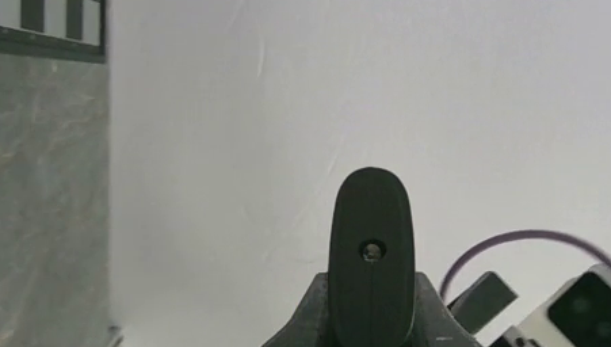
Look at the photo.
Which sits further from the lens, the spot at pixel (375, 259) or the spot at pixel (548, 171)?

The more distant is the spot at pixel (548, 171).

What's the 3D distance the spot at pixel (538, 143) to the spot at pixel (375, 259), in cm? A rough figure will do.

My estimate is 71 cm.

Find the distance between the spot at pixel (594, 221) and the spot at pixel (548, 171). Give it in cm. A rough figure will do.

Around 10 cm, point to point.

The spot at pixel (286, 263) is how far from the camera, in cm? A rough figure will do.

About 77 cm.

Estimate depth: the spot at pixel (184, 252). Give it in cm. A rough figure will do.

About 77 cm from the camera.

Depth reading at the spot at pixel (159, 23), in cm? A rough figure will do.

Close to 72 cm.

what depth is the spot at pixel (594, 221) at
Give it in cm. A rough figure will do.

About 76 cm from the camera.

